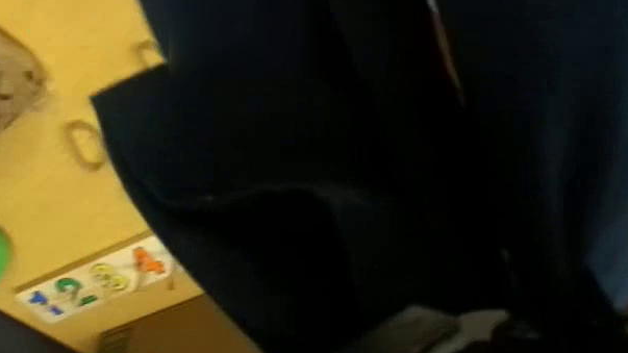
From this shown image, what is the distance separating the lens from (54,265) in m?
0.821

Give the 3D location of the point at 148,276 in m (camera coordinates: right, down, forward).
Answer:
(-0.169, 0.105, 0.816)

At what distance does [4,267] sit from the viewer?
2.536 feet

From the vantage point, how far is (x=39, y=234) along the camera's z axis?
795 mm

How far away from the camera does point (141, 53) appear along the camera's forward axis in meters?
0.665

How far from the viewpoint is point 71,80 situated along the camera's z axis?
2.238 ft

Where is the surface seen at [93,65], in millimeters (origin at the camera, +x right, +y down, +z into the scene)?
(-181, -92, 673)

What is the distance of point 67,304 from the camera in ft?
2.781

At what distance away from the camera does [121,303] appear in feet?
2.773

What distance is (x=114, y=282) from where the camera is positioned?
0.825m

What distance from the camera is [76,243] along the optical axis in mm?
798

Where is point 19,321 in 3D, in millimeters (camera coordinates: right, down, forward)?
(-317, 159, 873)
